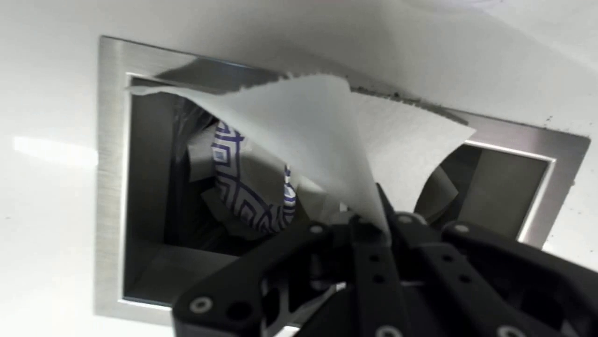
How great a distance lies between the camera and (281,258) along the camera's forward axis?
0.10 m

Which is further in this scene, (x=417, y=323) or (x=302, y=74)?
(x=302, y=74)

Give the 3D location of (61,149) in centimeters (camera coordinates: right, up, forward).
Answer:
(-14.3, 1.2, 20.5)

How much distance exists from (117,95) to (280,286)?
154mm

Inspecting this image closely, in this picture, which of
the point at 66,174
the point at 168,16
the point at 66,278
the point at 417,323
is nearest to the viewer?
the point at 417,323

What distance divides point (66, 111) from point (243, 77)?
10.5 centimetres

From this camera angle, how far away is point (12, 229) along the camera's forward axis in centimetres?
22.2

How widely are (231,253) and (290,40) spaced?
184mm

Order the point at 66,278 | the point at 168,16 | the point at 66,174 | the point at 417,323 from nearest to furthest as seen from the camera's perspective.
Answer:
the point at 417,323
the point at 168,16
the point at 66,174
the point at 66,278

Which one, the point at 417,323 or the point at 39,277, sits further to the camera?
the point at 39,277

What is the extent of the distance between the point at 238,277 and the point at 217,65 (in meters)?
0.13

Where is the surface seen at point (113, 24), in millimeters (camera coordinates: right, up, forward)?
(-101, 78, 185)

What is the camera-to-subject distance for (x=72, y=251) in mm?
227

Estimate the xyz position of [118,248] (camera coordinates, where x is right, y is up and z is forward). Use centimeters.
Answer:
(-11.9, -5.2, 22.4)

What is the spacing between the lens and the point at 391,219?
130mm

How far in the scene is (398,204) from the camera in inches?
7.93

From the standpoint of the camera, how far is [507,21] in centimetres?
18.4

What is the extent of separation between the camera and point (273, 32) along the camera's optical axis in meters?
0.19

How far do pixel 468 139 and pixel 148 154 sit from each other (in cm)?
20.0

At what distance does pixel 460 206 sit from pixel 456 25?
114 mm

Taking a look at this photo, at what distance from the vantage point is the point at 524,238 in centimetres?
21.9

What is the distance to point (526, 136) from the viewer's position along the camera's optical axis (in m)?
0.20

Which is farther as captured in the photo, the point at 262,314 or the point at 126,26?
the point at 126,26
